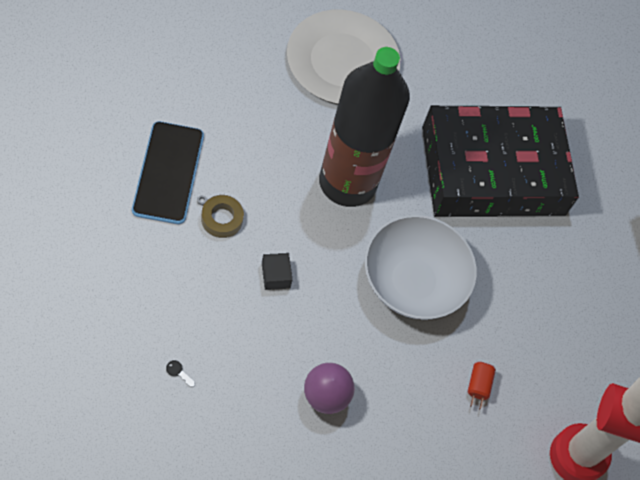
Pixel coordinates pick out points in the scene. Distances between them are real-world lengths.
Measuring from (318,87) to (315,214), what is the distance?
21.2 cm

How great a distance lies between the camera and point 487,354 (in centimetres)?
153.1

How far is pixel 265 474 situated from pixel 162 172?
457mm

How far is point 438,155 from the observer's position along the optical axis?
159.1 centimetres

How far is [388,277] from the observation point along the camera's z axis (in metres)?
1.558

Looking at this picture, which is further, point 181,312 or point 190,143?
point 190,143

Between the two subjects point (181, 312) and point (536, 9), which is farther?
point (536, 9)

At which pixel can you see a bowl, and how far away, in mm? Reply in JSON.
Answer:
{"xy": [420, 267], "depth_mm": 1572}

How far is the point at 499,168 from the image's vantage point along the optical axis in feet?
5.233

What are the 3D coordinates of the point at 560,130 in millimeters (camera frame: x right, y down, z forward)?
(357, -163, 1639)

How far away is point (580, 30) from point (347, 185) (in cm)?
53.7

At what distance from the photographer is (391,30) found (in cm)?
175.7

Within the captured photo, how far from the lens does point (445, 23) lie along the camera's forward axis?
5.831 feet

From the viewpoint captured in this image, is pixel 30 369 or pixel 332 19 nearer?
pixel 30 369

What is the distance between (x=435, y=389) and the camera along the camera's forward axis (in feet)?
4.915

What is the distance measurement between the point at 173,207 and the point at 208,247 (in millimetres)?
76

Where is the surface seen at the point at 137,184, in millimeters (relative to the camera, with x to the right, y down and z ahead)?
(-259, -79, 1568)

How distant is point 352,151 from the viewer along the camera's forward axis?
1.472m

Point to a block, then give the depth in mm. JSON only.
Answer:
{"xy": [276, 271], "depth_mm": 1512}
